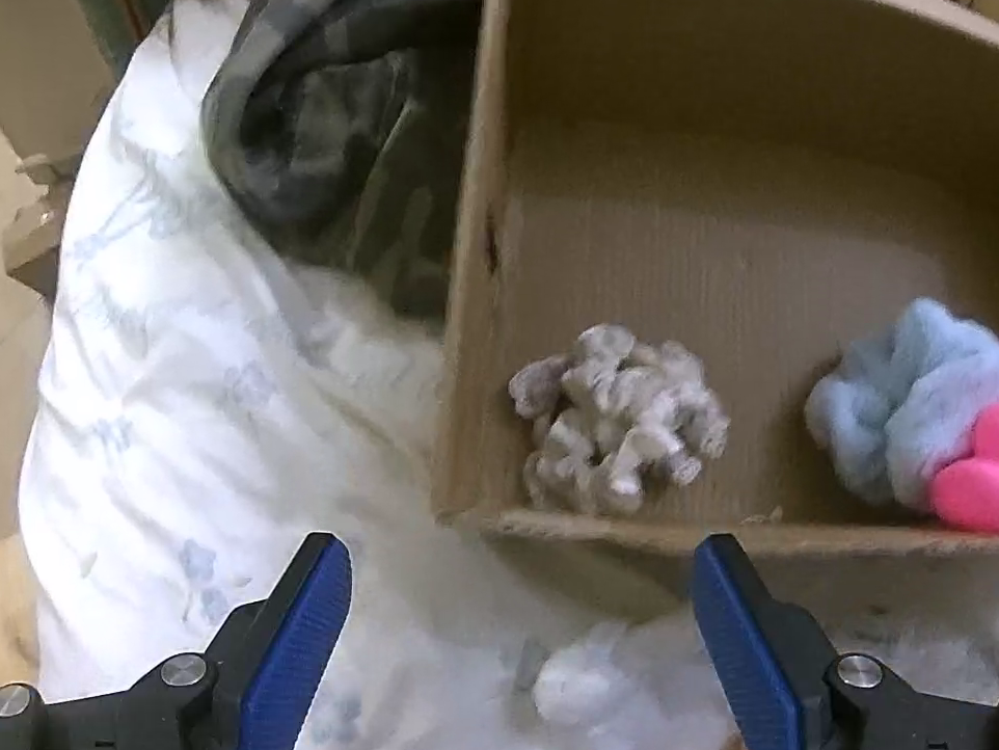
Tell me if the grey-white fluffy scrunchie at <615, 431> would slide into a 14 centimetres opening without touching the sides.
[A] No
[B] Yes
[B]
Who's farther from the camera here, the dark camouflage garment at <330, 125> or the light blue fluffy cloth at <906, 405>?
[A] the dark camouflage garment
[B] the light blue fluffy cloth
[A]
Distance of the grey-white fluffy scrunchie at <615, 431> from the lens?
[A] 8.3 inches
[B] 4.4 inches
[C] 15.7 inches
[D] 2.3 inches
[A]
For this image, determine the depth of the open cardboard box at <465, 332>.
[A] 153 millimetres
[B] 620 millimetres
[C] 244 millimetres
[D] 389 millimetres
[A]
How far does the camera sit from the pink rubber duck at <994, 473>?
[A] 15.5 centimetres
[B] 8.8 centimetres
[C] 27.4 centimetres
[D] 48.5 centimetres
[A]
